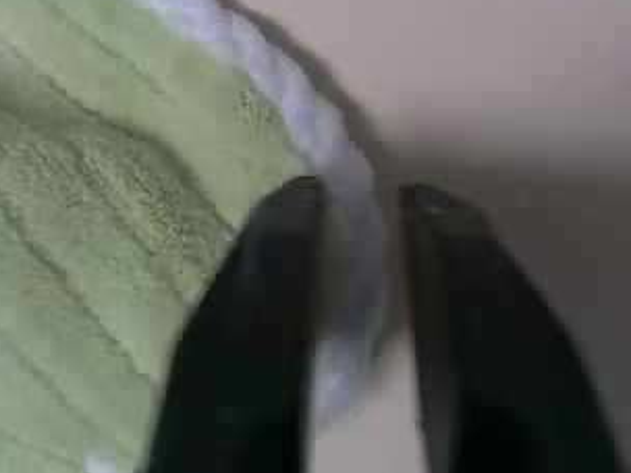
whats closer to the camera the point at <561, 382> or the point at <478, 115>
the point at <561, 382>
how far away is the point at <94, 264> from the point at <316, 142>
~42 mm
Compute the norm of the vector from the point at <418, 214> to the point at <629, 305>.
~44 mm
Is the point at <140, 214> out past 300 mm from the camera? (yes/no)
no
